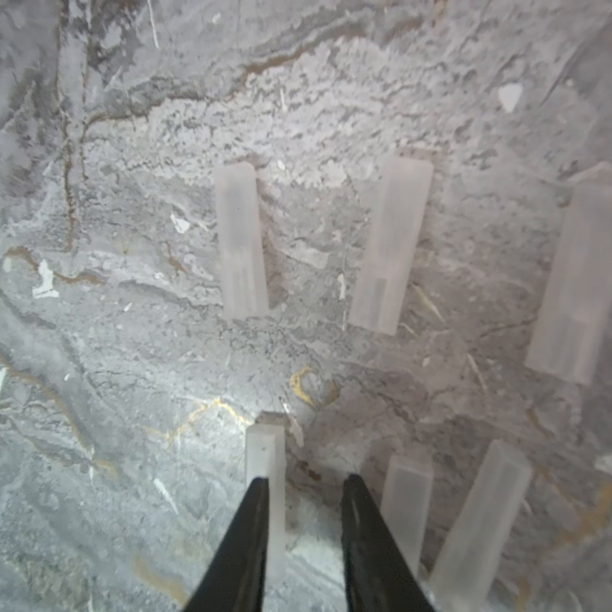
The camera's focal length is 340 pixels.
Question: How far must the arm move sideways so the gripper is aligned with the caps? A rough figure will do.
Answer: Right: 21 mm

Question: Please estimate how far the caps lies ahead of the gripper tips along its pointing axis. A rough figure will do.
Answer: About 25 mm

Question: For the caps, give the up-or-down offset from the gripper's boresight in the wrist image. A rough figure will do.
Answer: Up: 60 mm

